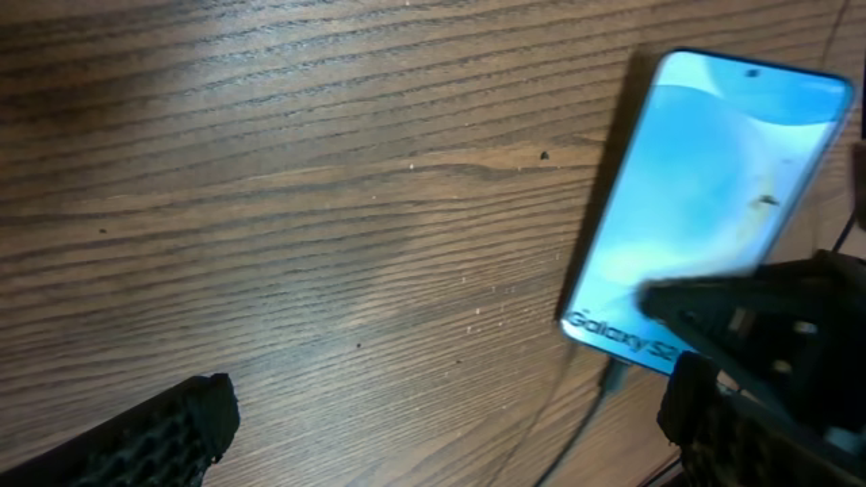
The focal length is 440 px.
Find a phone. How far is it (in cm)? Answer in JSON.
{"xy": [740, 117], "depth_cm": 18.9}
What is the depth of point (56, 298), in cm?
13.7
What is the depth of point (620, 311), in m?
0.234
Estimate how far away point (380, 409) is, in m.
0.220
